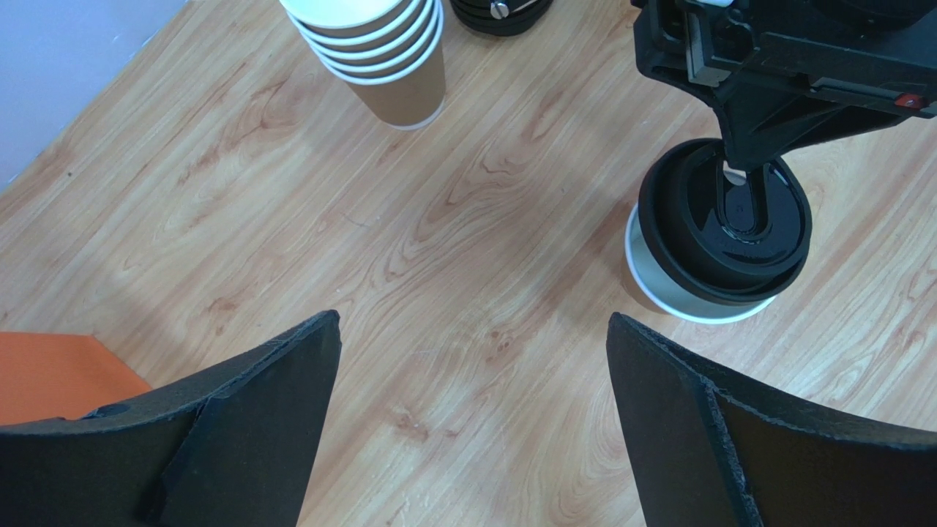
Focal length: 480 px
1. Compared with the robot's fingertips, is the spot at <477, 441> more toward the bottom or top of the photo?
Bottom
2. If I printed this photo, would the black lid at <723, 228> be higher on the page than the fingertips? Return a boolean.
True
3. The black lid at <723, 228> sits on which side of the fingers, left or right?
Right
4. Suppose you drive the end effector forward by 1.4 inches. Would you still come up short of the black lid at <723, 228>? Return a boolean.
True
